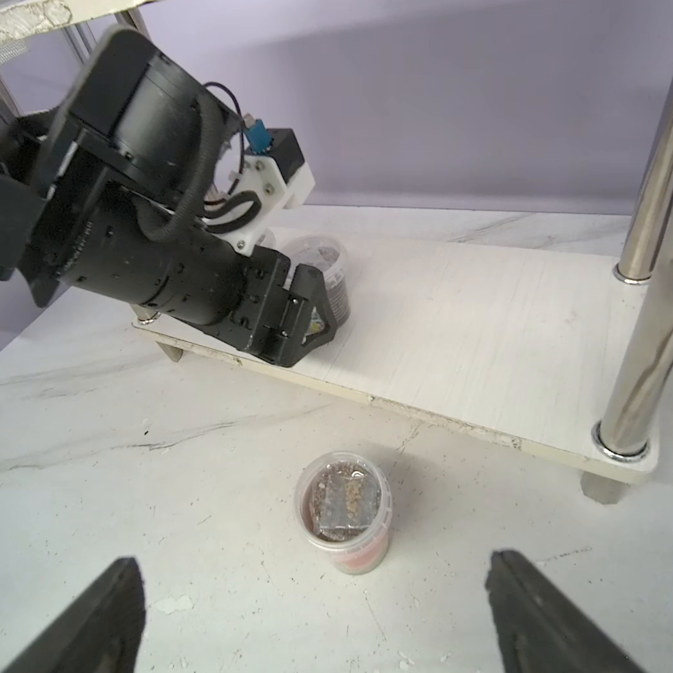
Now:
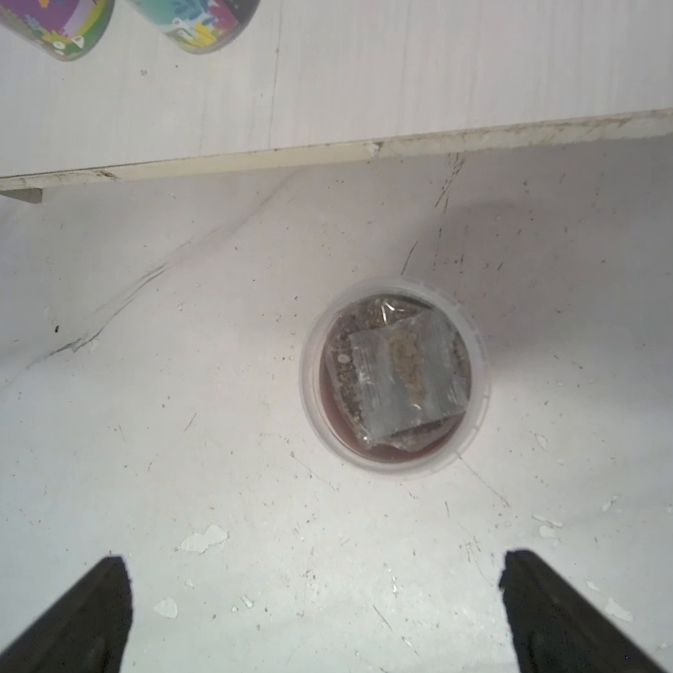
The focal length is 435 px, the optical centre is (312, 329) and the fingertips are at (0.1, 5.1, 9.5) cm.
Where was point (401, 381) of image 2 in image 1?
[346, 505]
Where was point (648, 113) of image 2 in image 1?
[481, 427]
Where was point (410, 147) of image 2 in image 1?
[386, 405]
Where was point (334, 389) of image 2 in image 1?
[311, 499]
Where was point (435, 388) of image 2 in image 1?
[361, 514]
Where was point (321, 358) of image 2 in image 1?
[307, 490]
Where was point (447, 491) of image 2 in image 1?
[351, 618]
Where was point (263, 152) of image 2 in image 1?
[320, 381]
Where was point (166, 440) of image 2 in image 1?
[182, 526]
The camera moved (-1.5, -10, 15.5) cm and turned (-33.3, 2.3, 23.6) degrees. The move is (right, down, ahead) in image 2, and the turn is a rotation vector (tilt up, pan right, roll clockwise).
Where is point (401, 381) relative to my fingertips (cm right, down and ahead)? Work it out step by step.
Match in image 1: (346, 505)
Lens distortion: small, but non-square pixels can throw off triangulation
Depth by eye ≈ 15.9 cm
Right of the camera = (x - centre x) * depth / focal length = (401 - 312) * 15.9 / 435 = 3.3 cm
Down from the camera = (y - centre y) * depth / focal length = (381 - 329) * 15.9 / 435 = 1.9 cm
Offset = (right, down, depth) - fingertips = (3.3, 1.9, 15.9) - (0.1, 5.1, 9.5) = (3.2, -3.2, 6.4) cm
Between the fingers? no
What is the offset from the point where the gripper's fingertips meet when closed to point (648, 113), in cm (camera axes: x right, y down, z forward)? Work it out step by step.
Match in image 1: (481, 427)
Lens distortion: small
With the camera's turn undone = (481, 427) rotated by (33.3, -2.3, -23.6) degrees = (447, 92)
Shift in x = 447 - 648 = -201 px
Pixels from centre = 447 - 312 = 135 px
Depth = (focal length * move right - pixels from centre * move ahead) / shift = (435 * (-1.5) - 135 * 15.5) / (-201) = (-652.5 - 2092.5) / (-201) = -2745 / (-201) = 13.7 cm
Right of the camera ≈ 10.6 cm
Down from the camera ≈ -6.3 cm
Offset = (right, down, depth) - fingertips = (10.6, -6.3, 13.7) - (0.1, 5.1, 9.5) = (10.5, -11.4, 4.2) cm
Between the fingers? no
